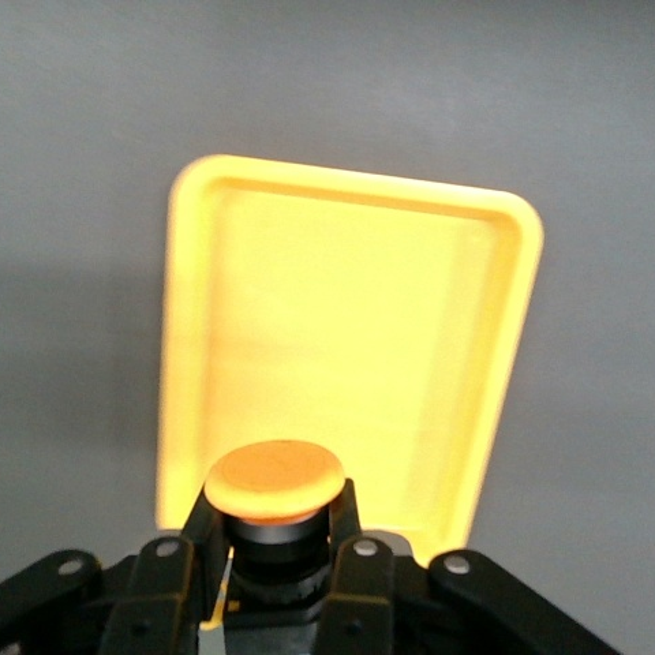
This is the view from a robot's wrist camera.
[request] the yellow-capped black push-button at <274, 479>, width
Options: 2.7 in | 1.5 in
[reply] 1.5 in
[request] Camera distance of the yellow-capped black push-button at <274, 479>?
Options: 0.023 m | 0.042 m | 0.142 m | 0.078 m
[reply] 0.142 m
